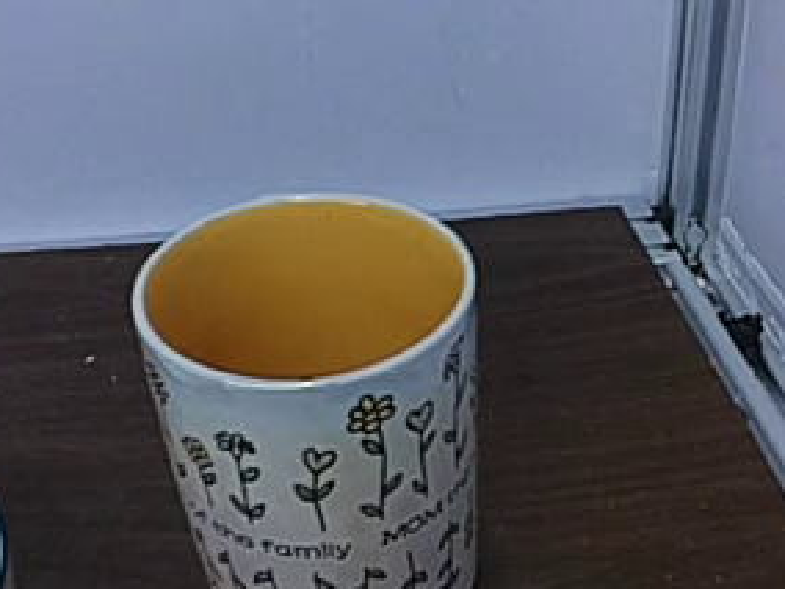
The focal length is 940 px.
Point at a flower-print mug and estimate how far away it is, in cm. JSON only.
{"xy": [308, 322], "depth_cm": 27.5}
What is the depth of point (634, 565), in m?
0.292
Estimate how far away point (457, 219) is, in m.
0.516
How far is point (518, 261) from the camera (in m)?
0.463
